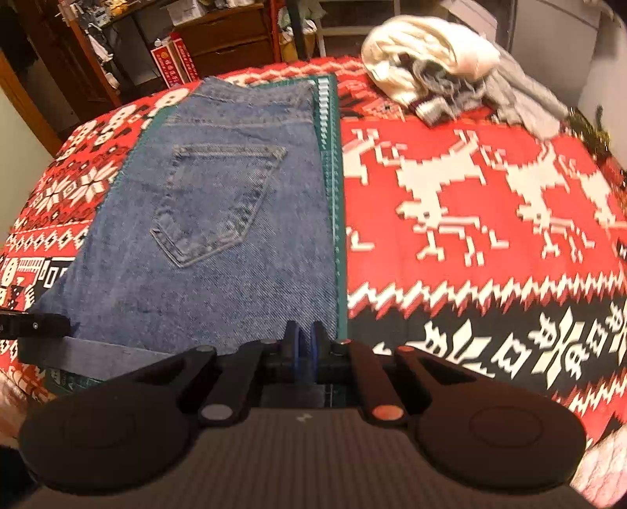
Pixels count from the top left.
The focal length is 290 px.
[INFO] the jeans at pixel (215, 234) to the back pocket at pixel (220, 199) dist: 35 mm
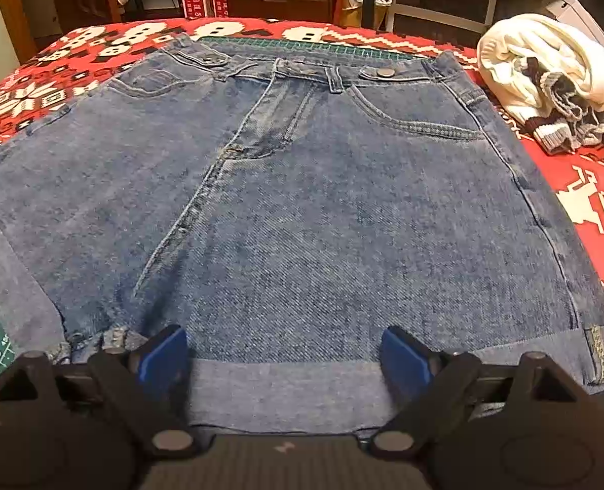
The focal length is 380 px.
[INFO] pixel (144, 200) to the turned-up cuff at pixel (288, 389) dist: 152 mm
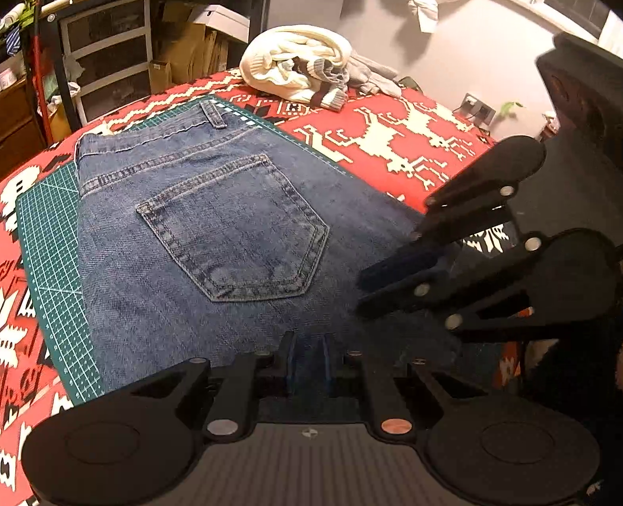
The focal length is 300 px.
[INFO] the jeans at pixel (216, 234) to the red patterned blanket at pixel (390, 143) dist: 248 mm
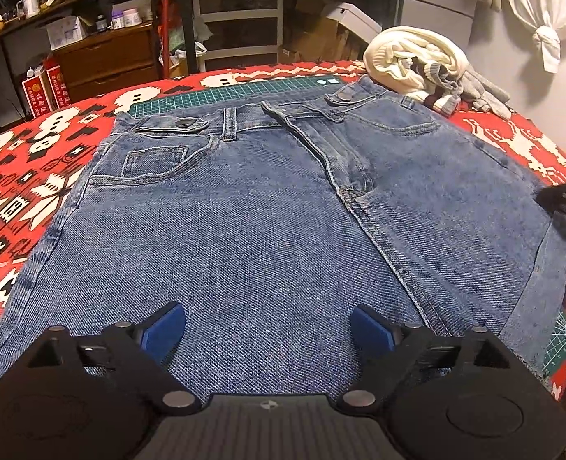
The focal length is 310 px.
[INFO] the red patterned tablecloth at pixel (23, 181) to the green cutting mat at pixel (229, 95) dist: 272 mm
